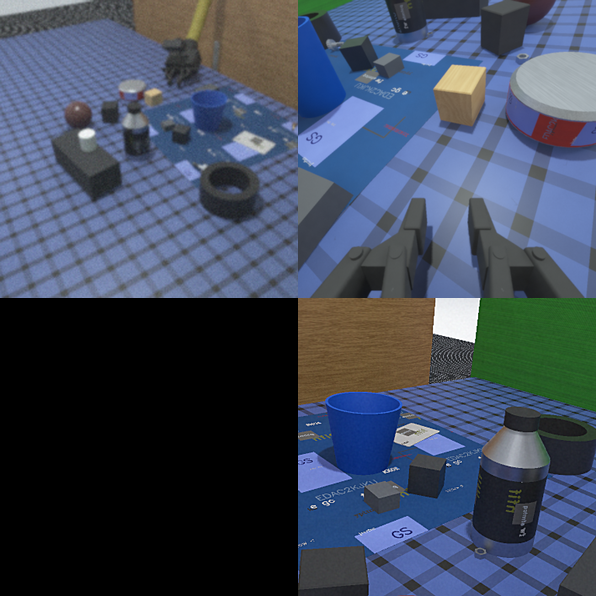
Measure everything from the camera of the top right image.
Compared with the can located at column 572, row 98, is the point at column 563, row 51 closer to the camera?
nope

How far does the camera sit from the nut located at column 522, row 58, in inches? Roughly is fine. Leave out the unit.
8

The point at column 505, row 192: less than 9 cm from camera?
nope

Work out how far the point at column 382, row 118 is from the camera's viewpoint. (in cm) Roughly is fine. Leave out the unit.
18

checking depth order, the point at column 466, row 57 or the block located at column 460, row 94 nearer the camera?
block located at column 460, row 94

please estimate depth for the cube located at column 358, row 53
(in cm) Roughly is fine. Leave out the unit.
24

